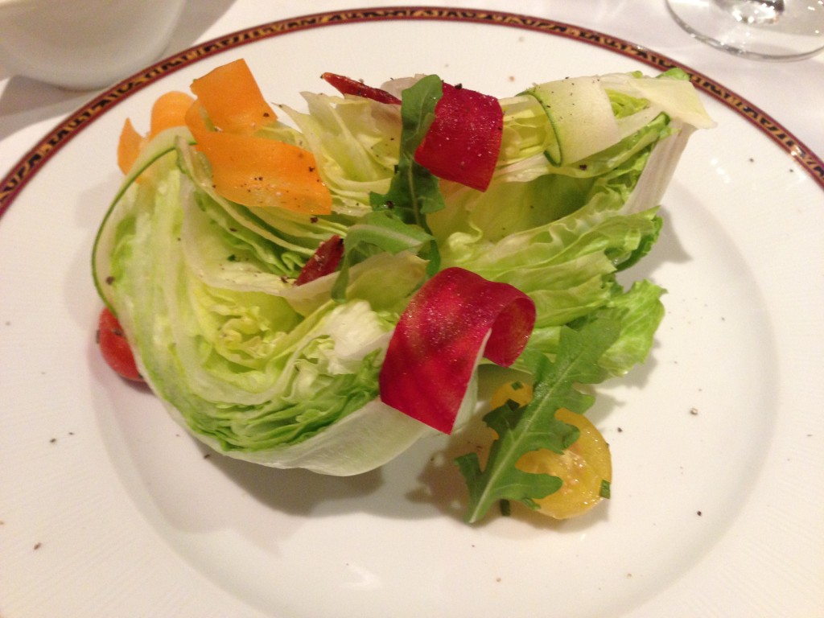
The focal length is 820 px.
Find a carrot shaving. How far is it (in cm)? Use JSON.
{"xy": [251, 151], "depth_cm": 17.9}
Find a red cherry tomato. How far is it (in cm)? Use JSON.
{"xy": [116, 347], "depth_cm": 20.4}
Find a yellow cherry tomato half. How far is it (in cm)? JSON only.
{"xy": [568, 465], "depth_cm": 19.0}
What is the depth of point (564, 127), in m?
0.18
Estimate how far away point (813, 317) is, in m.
0.21
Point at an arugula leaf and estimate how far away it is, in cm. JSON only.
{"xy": [539, 420], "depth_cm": 18.1}
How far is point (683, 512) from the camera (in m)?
0.19
